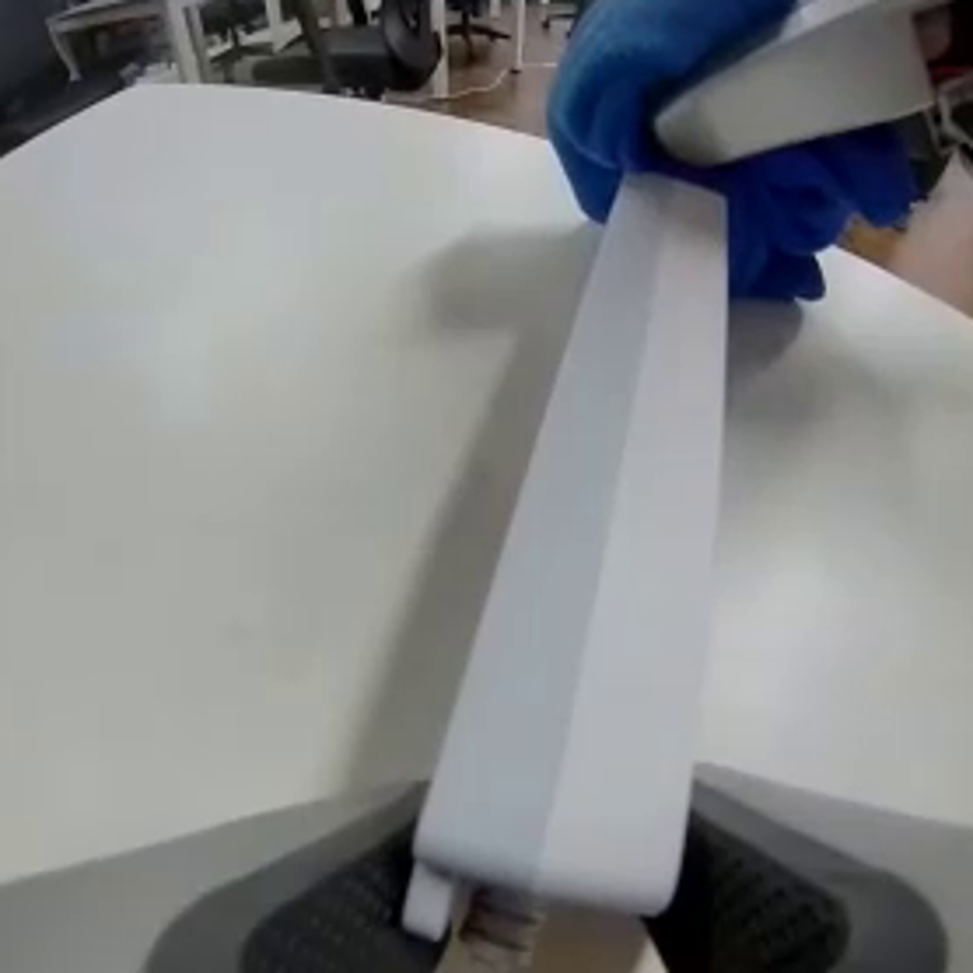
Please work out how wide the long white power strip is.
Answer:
4.1 cm
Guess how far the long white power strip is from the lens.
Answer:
8.3 cm
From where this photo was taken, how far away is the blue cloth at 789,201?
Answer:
14.3 cm
